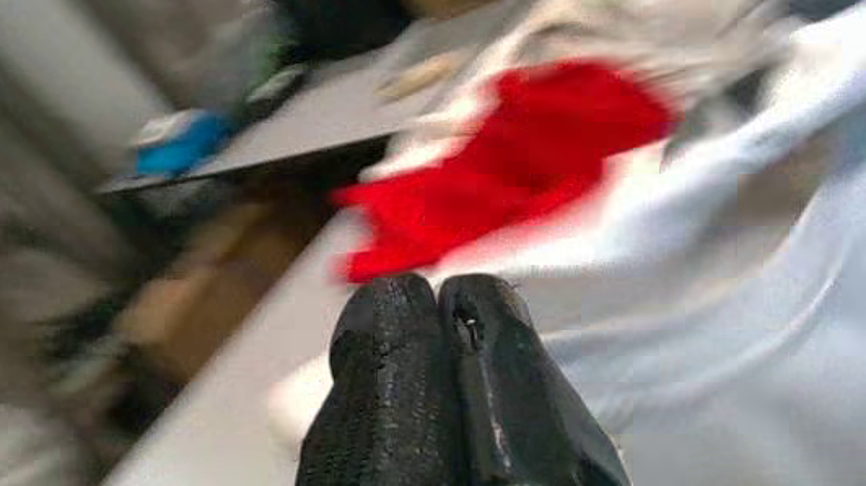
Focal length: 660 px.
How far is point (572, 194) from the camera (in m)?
0.466
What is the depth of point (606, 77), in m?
0.481
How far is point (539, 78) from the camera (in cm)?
50.3
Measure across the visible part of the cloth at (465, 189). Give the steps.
Physical span ≈ 28.9 cm
Edges: (347, 274), (623, 77)
Span in pixels = √((623 - 347)² + (274 - 77)²) = 339 px
